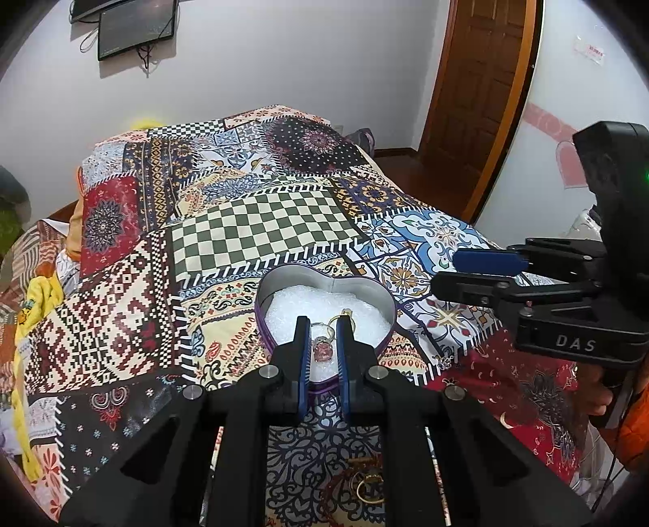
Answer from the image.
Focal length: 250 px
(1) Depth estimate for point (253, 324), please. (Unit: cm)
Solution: Point (253, 324) sits about 18.2 centimeters away.
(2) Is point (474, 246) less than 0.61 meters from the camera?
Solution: yep
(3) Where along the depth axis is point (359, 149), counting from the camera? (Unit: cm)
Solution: The depth is 68.3 centimeters.
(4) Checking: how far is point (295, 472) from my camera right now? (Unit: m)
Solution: The depth is 0.101 meters.
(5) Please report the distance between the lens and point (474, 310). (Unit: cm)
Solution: I'd estimate 21.9 centimeters.
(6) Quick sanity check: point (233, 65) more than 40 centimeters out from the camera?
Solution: yep
